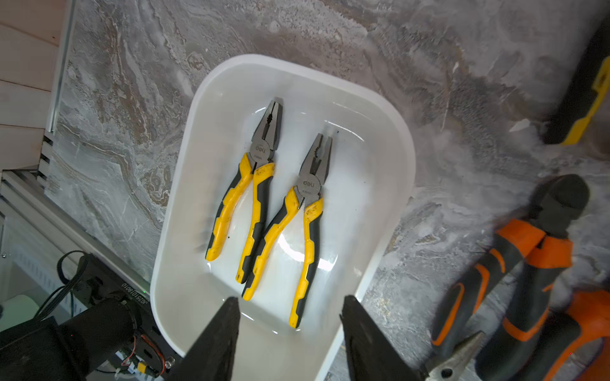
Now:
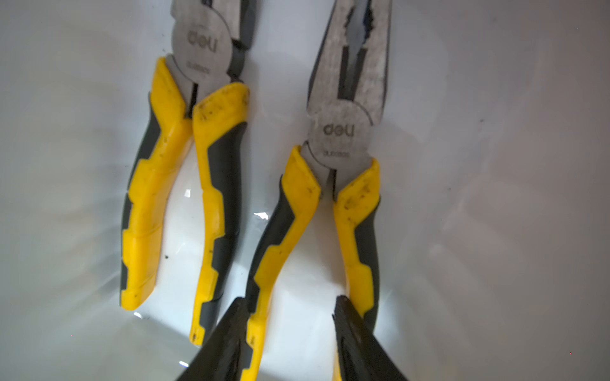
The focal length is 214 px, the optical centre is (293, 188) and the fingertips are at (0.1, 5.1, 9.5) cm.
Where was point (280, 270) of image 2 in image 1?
[277, 236]
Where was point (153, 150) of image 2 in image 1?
[237, 184]
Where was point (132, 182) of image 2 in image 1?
[225, 197]
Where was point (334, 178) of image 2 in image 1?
[304, 201]
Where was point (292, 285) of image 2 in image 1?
[281, 253]
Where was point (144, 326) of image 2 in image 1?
[211, 276]
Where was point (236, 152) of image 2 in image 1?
[268, 188]
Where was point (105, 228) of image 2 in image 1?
[207, 217]
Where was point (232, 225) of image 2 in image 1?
[263, 218]
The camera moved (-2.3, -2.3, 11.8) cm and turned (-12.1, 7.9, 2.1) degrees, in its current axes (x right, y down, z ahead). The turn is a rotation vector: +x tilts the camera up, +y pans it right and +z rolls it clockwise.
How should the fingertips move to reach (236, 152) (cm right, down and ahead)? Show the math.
Same point in image 1: (268, 188)
Lens distortion: small
With the camera's turn undone = (268, 188) rotated by (12.1, -7.9, -2.1) degrees = (236, 143)
Parallax in y = 143 - 152 = -9 px, too small to triangulate
Estimated depth ≈ 7.9 cm
Right of the camera = (x - centre x) * depth / focal length = (236 - 293) * 7.9 / 214 = -2.1 cm
Down from the camera = (y - centre y) * depth / focal length = (152 - 188) * 7.9 / 214 = -1.3 cm
From the fingertips = (right, down, depth) - fingertips = (-2.1, -1.3, 7.9) - (0.1, 5.1, 9.5) = (-2.2, -6.4, -1.6) cm
Would the fingertips close on that exact spot? no
